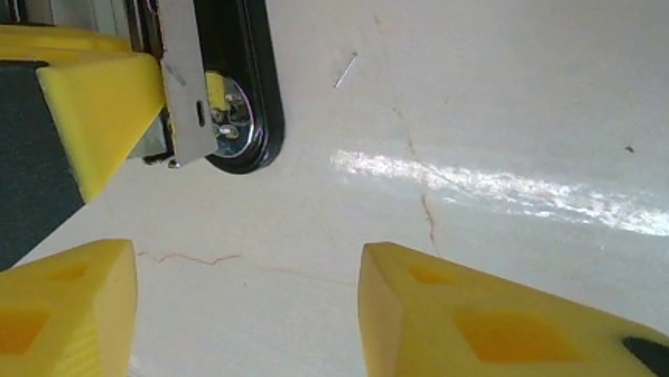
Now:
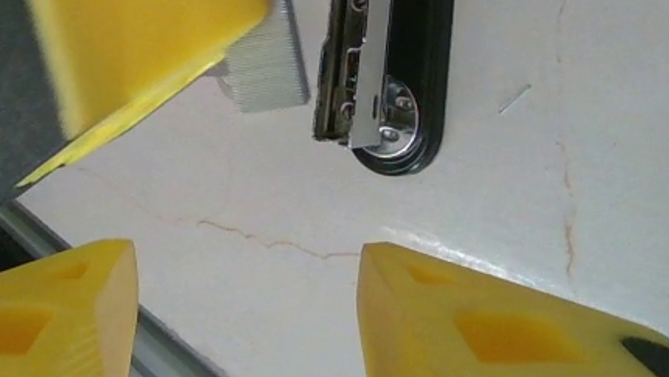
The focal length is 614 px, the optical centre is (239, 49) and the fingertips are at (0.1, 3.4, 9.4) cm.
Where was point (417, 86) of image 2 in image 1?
[243, 77]
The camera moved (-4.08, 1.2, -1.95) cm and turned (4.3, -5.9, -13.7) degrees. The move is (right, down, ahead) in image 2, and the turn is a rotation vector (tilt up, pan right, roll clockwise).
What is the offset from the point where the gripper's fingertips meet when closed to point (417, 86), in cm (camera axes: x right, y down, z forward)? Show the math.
In image 1: (243, 77)
Lens distortion: small
With the camera's turn undone = (243, 77) rotated by (-4.3, 5.9, 13.7) degrees = (294, 131)
Parallax in x = 294 - 417 = -123 px
Pixels from centre = 294 - 239 = 55 px
Depth = (focal length × move right - pixels from centre × move ahead) / parallax = (614 × (-4.08) - 55 × (-1.95)) / (-123) = (-2505.12 - (-107.25)) / (-123) = -2397.87 / (-123) = 19.5 cm
Right of the camera = (x - centre x) × depth / focal length = (417 - 239) × 19.5 / 614 = 5.7 cm
Down from the camera = (y - centre y) × depth / focal length = (86 - 49) × 19.5 / 614 = 1.2 cm
From the fingertips = (right, down, depth) - fingertips = (5.7, 1.2, 19.5) - (0.1, 3.4, 9.4) = (5.6, -2.2, 10.1) cm
Between the fingers? no
